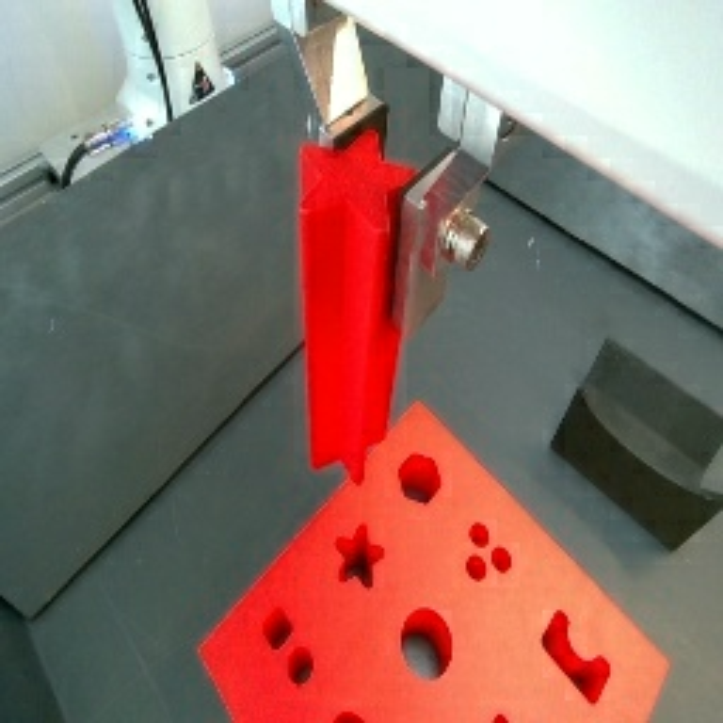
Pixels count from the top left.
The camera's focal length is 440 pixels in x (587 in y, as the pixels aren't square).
Operator: Tell me how far into the scene pixel (713,453) sits, measured from the camera.
A. 737 mm
B. 1328 mm
C. 409 mm
Robot: C
Operator: Is the distance from the camera to pixel (295,329) smaller than the distance from the camera to pixel (552,492)?
A. No
B. Yes
Robot: A
Operator: Of the two, pixel (348,566) and pixel (662,413), which one is farther back?
A. pixel (348,566)
B. pixel (662,413)
Robot: B
